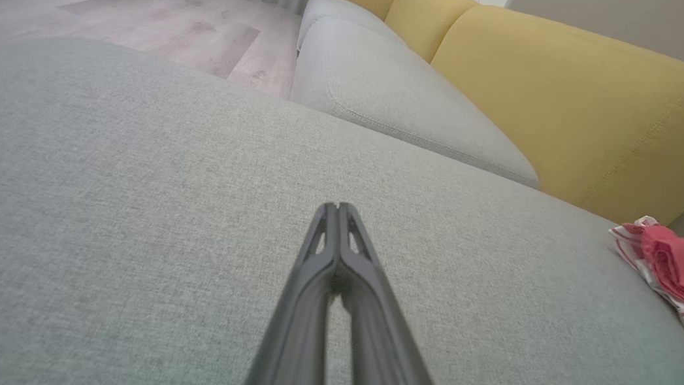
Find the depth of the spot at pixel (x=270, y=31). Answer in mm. 2179 mm.
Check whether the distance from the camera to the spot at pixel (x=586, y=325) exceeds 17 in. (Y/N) N.
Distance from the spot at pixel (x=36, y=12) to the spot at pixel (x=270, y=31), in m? 1.334 m.
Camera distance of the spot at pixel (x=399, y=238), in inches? 9.5 in.
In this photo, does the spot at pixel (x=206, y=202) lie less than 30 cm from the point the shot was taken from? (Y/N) Y.
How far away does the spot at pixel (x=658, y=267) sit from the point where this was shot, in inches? 13.7 in.
